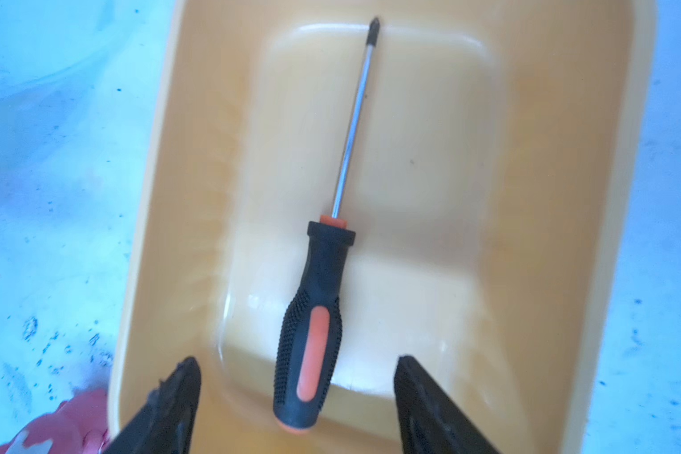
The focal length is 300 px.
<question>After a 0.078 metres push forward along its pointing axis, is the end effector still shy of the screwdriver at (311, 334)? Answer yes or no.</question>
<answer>No.</answer>
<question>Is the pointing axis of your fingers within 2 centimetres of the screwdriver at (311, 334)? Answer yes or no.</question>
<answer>No.</answer>
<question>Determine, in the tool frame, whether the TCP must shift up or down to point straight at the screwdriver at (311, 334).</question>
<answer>Down.</answer>
